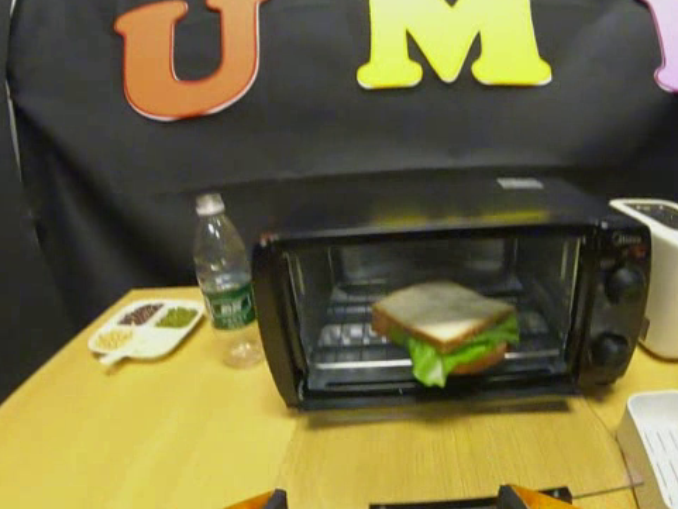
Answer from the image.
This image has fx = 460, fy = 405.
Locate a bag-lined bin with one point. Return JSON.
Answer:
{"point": null}
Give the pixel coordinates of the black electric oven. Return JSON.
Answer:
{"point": [441, 205]}
